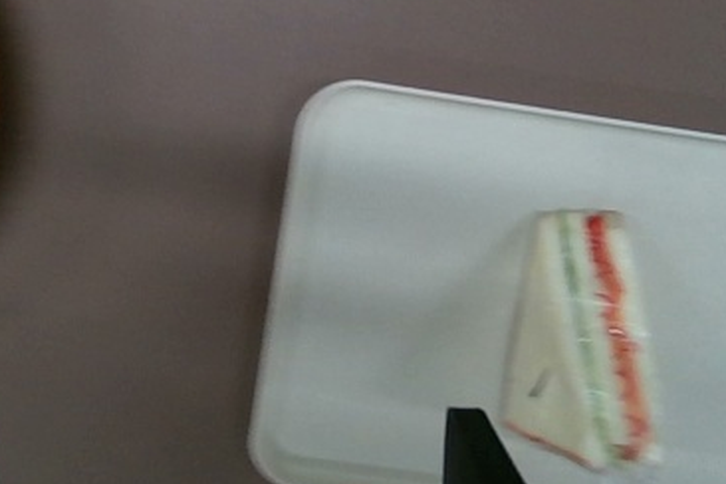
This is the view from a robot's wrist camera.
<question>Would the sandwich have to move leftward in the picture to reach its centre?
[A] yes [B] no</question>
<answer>A</answer>
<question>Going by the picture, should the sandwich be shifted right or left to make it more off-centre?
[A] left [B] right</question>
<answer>B</answer>
